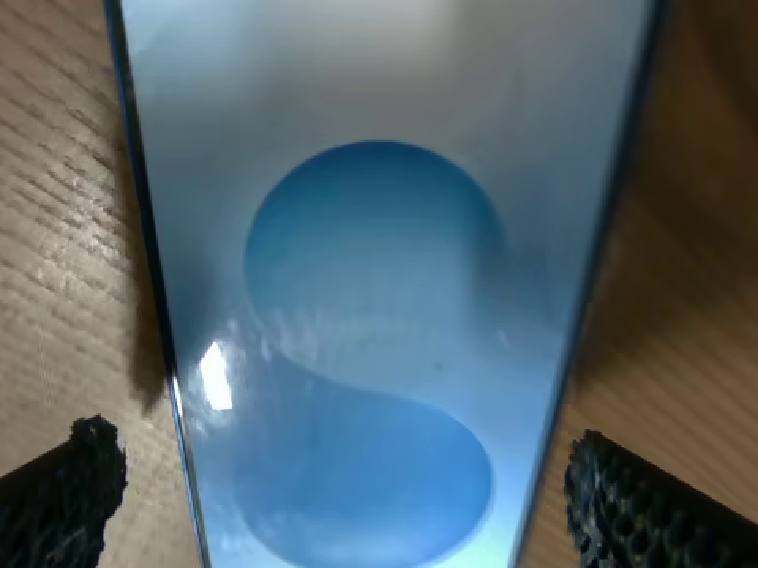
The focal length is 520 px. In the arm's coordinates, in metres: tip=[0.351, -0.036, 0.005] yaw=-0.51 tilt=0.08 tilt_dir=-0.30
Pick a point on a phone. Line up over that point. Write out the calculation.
Phone: at (378, 139)
Going straight down, the gripper lands at: (335, 417)
Gap right in the image ≈ 0.007 m
Gap up in the image ≈ 0.057 m
Image right, in the arm's axes = (cos(yaw), sin(yaw)) = (cos(-0.51), sin(-0.51)) = (0.873, -0.488)
Image up, in the arm's axes = (-sin(yaw), cos(yaw)) = (0.488, 0.873)
Move = gap right × image right + gap up × image up = 0.007 × (0.873, -0.488) + 0.057 × (0.488, 0.873) = (0.034, 0.046) m
Target = tip + move = (0.351, -0.036) + (0.034, 0.046) = (0.385, 0.010) m
Distance to move = √(0.034² + 0.046²) = 0.057 m
Already lined up (within 0.02 m)? 0.057 ≥ 0.02, so no
